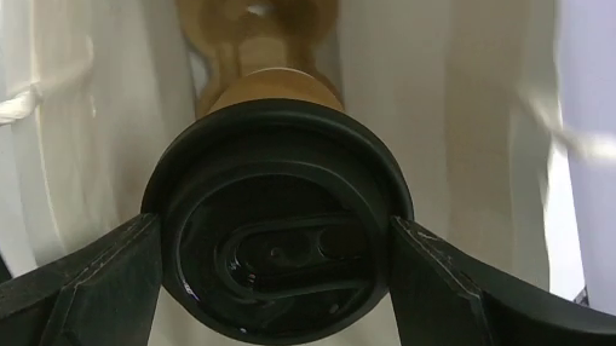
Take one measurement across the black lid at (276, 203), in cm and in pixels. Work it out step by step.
Real size ≈ 7.8 cm
Edges: (247, 103), (315, 339)
Apparent size = √((315 - 247)² + (339 - 103)²) = 246 px
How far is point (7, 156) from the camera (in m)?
0.318
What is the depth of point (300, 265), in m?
0.145
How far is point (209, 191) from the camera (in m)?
0.132
